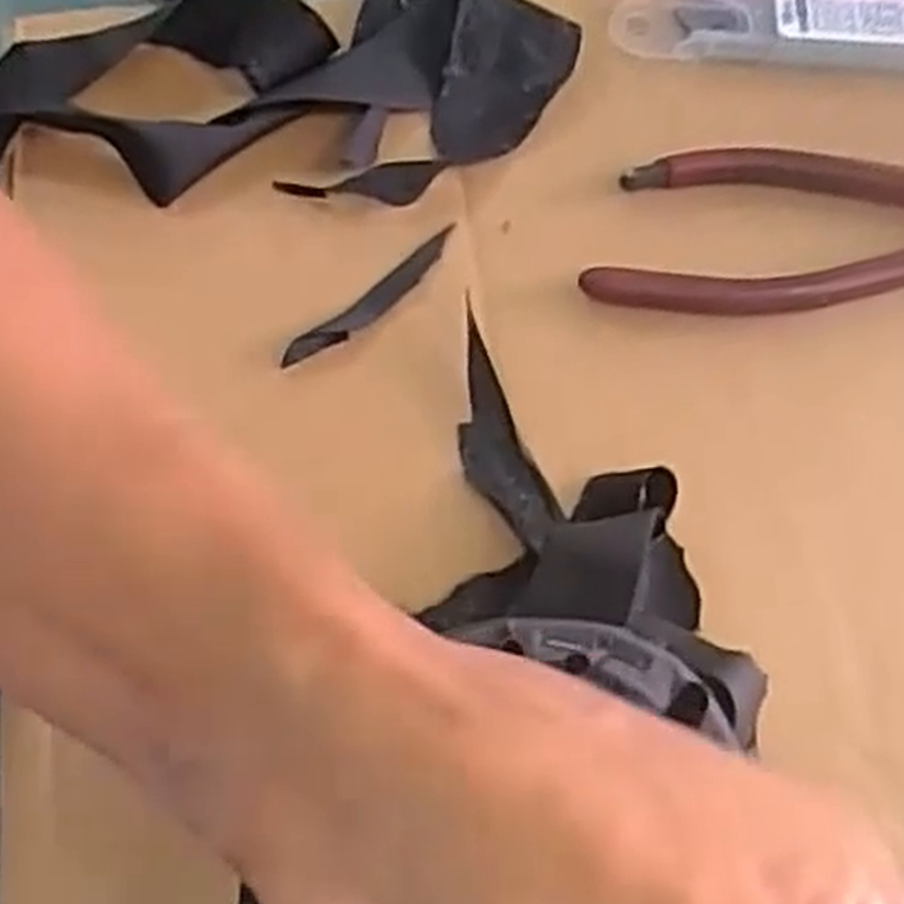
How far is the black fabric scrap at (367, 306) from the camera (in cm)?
32.2
